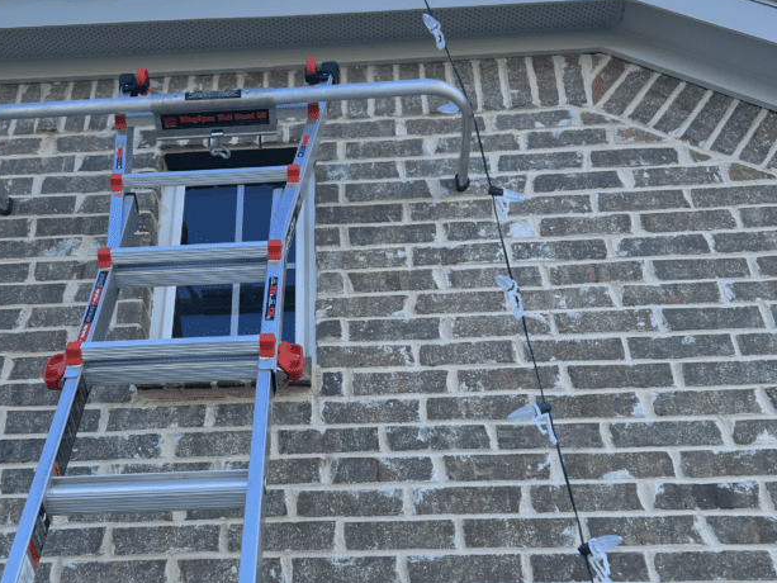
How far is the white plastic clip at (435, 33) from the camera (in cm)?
396.3
